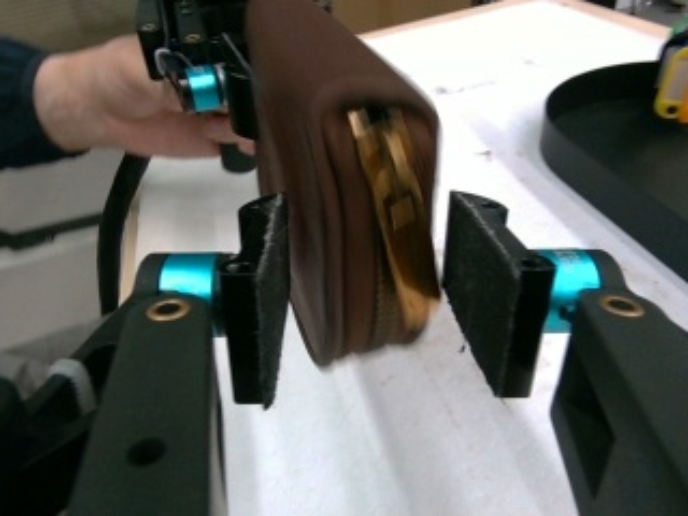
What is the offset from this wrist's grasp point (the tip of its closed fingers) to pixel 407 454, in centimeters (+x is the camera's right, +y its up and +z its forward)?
(2.0, -7.2, 7.4)

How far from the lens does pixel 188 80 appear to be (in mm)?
171

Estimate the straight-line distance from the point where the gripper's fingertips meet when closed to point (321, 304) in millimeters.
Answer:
12

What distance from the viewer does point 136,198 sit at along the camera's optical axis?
1.188ft

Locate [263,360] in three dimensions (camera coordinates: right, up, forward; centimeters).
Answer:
(-1.4, -1.8, 8.3)

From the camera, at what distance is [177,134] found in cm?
28.6

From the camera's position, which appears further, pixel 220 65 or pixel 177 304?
pixel 220 65

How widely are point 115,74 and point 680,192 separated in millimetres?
333

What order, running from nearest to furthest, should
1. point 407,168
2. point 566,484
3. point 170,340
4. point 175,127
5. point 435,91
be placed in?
point 170,340
point 407,168
point 566,484
point 175,127
point 435,91

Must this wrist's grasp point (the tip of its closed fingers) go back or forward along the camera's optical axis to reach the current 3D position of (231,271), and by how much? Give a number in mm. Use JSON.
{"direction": "back", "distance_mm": 34}

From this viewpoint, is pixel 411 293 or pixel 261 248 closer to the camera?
pixel 261 248

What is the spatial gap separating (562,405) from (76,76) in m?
0.298

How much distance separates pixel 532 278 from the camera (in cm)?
7.9

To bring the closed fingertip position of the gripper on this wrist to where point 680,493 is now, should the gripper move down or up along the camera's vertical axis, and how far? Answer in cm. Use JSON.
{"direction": "down", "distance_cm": 1.7}

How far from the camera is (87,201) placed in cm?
179.9

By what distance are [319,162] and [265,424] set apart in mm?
144

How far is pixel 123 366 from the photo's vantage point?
6.0 centimetres

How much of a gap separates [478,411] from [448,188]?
0.546ft

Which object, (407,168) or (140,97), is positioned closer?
(407,168)

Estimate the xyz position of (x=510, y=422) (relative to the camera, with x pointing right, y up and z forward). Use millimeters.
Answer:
(68, -67, 192)

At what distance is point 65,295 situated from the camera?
1465mm

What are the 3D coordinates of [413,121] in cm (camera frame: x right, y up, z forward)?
(1.5, 2.9, 9.9)

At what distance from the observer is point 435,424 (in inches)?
7.68

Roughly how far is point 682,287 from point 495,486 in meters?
0.143

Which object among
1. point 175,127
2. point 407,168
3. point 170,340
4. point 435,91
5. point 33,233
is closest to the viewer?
point 170,340

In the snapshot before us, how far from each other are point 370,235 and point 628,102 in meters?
0.363

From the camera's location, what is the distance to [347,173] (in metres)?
0.098
